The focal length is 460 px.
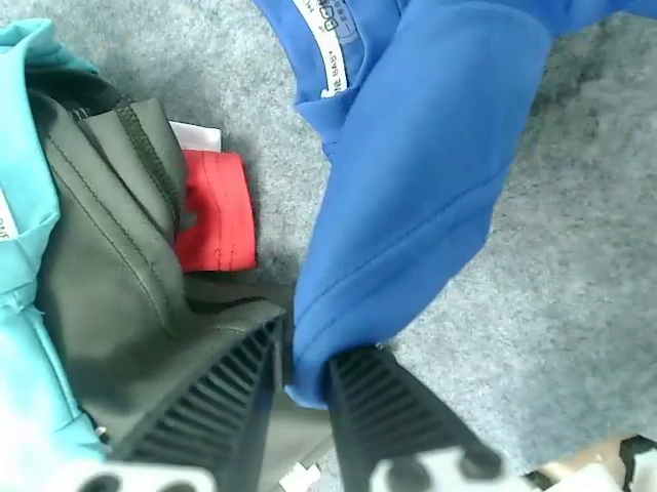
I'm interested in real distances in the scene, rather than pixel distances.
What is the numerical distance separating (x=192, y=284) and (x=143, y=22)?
13.3cm

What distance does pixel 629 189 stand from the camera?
0.201 meters

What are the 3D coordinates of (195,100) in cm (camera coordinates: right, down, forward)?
(-6.5, -7.3, 23.3)

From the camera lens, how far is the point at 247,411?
0.092 metres

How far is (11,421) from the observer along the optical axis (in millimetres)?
160

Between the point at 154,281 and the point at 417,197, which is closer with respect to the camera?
the point at 417,197

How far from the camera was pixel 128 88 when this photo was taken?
0.237 meters

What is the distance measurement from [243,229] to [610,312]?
175 millimetres

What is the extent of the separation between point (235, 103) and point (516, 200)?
0.466 ft

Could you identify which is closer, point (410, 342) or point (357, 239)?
point (357, 239)

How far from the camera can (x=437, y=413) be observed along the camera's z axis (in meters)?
0.089

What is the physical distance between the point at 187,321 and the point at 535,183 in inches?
6.70

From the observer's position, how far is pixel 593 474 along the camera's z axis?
0.224 meters

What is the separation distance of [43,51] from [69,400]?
0.466 feet

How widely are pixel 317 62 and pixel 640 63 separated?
0.136m

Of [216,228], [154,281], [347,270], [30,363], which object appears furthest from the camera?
[216,228]

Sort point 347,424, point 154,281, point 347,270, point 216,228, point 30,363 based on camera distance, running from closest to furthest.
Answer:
1. point 347,424
2. point 347,270
3. point 30,363
4. point 154,281
5. point 216,228

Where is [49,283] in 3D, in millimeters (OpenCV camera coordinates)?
(-102, 13, 171)

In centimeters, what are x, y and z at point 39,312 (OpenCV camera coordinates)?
(-10.2, 2.3, 16.6)

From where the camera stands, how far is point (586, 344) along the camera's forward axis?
0.709 feet

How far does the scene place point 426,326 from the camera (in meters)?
0.230

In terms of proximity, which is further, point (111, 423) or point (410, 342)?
point (410, 342)

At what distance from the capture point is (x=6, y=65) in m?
0.172
